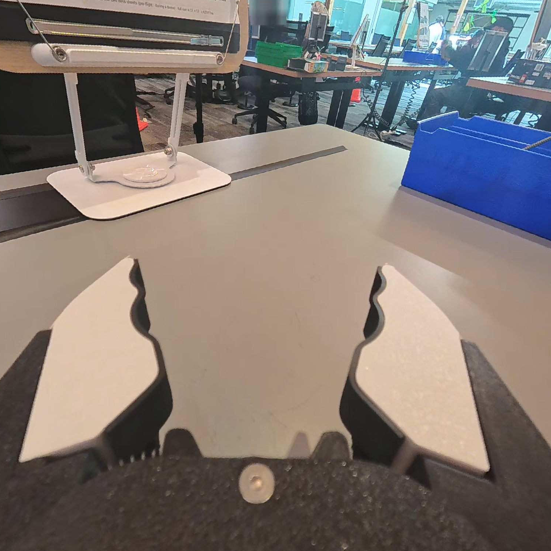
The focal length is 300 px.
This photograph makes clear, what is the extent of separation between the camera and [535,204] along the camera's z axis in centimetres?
43.8

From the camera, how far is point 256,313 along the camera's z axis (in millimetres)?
264

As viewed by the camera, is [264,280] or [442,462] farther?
[264,280]

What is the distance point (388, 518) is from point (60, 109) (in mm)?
1246

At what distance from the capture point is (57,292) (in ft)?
0.815

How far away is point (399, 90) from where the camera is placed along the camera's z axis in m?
3.815

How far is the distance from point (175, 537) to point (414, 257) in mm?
381

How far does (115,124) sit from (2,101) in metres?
0.329

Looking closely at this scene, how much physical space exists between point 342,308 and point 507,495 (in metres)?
0.230

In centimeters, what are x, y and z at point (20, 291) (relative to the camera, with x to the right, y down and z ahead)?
(-22.0, 1.4, 24.3)

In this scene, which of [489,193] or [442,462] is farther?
[489,193]

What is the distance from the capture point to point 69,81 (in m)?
0.309

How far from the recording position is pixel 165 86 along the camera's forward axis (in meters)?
4.648

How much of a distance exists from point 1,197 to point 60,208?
0.265ft

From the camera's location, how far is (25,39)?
0.811ft

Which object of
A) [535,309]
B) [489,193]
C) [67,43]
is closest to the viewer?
[67,43]

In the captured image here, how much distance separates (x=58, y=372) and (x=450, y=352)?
0.330 feet

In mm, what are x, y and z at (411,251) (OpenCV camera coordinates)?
(169, -30, 381)

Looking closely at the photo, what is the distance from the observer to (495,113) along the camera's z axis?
1.622 m

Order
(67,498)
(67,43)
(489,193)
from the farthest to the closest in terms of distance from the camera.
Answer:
(489,193) → (67,43) → (67,498)

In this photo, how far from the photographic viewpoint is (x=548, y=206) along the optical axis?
42.9 cm

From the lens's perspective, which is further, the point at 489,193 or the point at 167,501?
the point at 489,193

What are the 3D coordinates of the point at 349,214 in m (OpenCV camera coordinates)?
(0.106, -0.087, 0.438)
